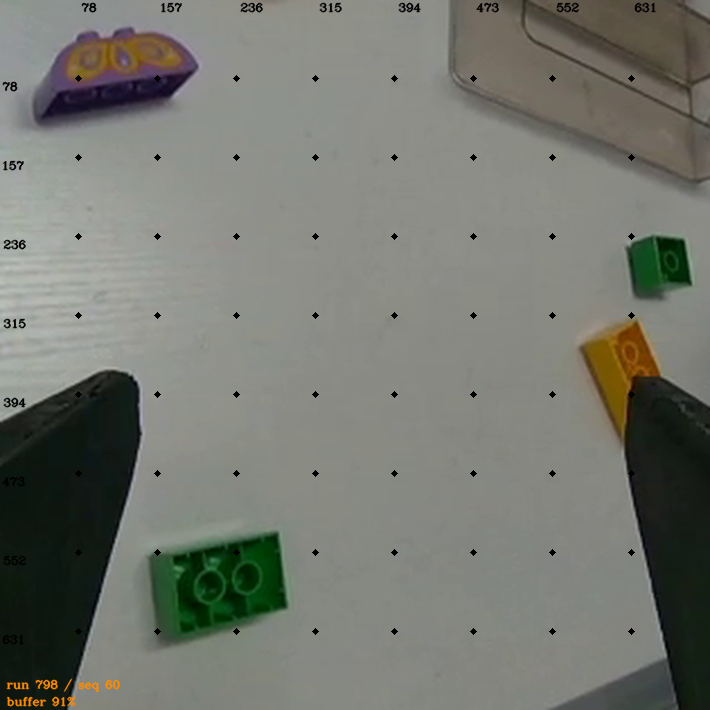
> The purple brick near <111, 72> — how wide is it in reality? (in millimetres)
~29 millimetres.
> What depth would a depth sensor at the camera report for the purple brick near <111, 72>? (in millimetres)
~352 millimetres.
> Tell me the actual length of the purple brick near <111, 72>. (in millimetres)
~62 millimetres.
